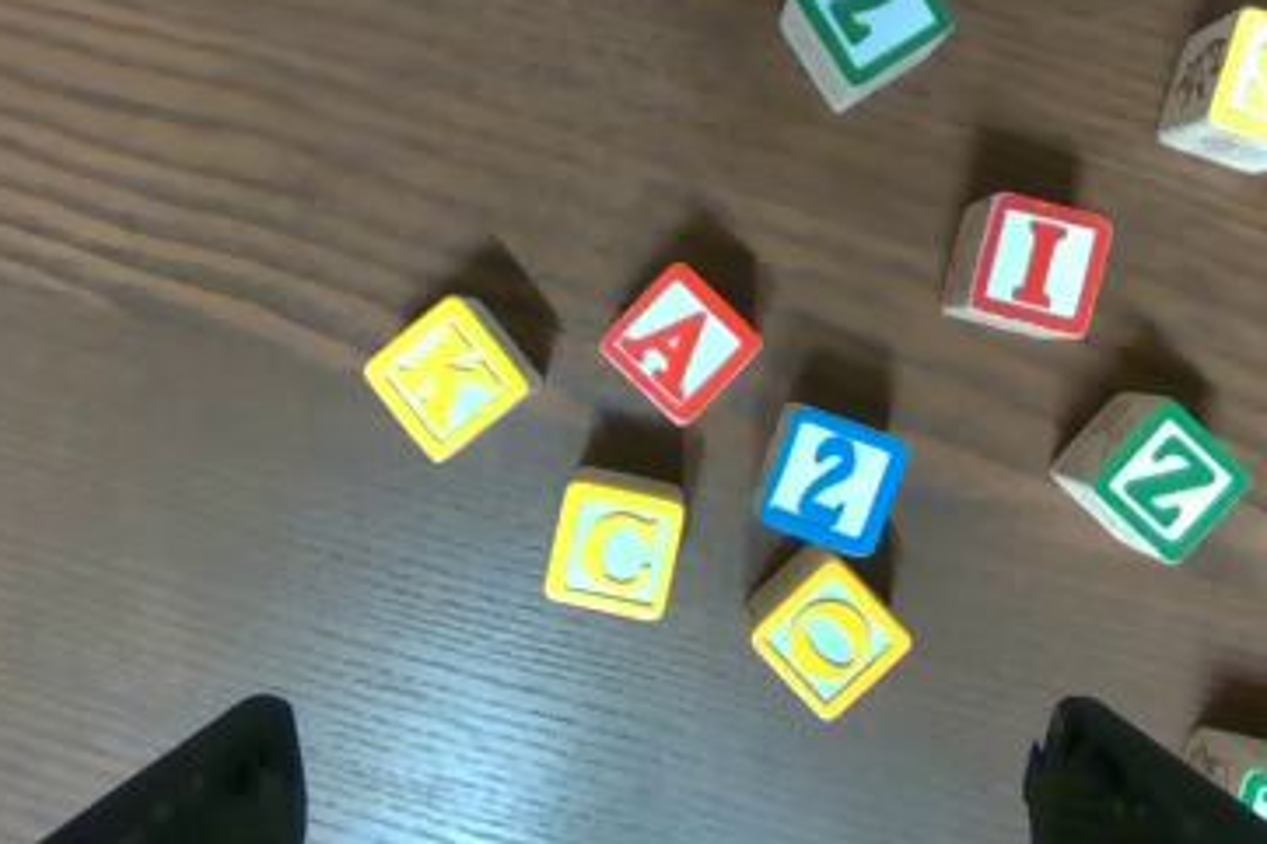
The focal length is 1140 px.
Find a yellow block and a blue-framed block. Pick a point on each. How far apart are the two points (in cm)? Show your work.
Yellow block: pixel (617, 548), depth: about 27.7 cm
Blue-framed block: pixel (810, 520), depth: about 27.6 cm
Gap across the image: about 4.7 cm
Depth gap = 27.7 - 27.6 = 0.1 cm
Total distance = sqrt(gap across the image^2 + depth gap^2) = sqrt(4.7^2 + 0.1^2) = 4.7 cm
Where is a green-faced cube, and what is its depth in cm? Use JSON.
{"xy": [866, 22], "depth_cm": 27.4}
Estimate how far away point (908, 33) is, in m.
0.27
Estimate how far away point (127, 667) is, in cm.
31.0
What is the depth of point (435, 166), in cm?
30.6
